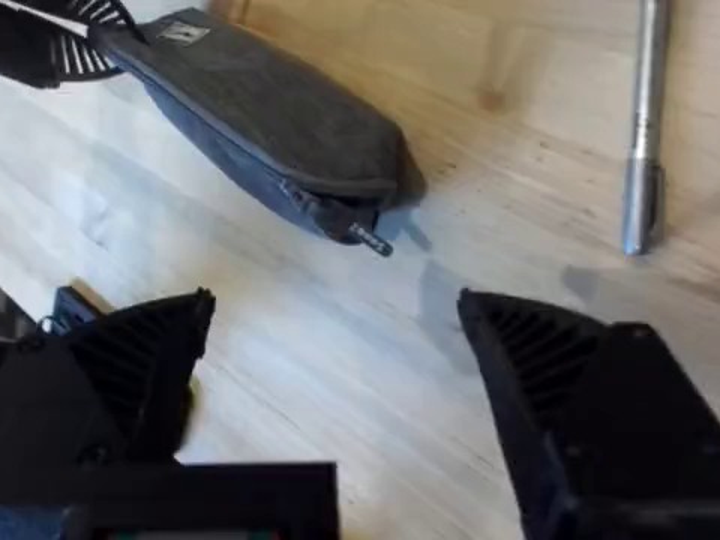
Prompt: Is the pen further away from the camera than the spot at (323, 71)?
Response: No.

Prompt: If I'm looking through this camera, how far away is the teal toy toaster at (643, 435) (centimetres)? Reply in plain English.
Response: I can't answer that: there isn't a teal toy toaster in the photo.

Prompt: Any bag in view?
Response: Yes.

